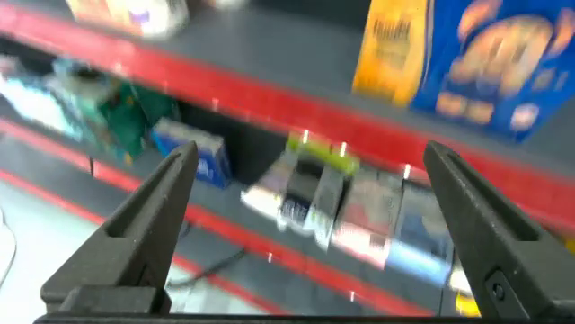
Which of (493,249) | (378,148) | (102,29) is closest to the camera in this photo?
(493,249)

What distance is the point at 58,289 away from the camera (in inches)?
2.46

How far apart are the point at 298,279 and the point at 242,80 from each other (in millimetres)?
822

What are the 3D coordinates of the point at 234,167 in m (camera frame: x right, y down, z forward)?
(-0.141, 0.013, 0.744)

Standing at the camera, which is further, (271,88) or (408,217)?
(408,217)

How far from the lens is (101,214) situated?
1.048 m

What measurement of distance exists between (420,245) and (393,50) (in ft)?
1.575

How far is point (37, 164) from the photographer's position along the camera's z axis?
1162mm

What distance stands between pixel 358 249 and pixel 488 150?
41.3 centimetres

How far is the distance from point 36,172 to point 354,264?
1.279m

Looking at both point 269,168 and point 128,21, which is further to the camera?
point 269,168

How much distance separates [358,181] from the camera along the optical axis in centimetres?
69.2

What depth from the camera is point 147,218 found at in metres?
0.083

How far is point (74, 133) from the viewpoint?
773mm

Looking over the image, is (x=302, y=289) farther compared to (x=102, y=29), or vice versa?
(x=302, y=289)

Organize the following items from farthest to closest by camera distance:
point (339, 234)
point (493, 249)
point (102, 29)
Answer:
point (339, 234), point (102, 29), point (493, 249)

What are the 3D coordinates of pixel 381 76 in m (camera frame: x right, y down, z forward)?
(0.079, -0.075, 0.253)

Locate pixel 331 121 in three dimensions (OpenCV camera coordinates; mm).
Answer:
(38, -39, 276)

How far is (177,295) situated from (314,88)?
980mm

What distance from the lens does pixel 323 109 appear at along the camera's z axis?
27.2cm

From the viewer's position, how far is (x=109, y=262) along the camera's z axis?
0.069 meters

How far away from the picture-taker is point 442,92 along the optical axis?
242 mm

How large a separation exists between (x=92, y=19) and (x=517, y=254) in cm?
46.2
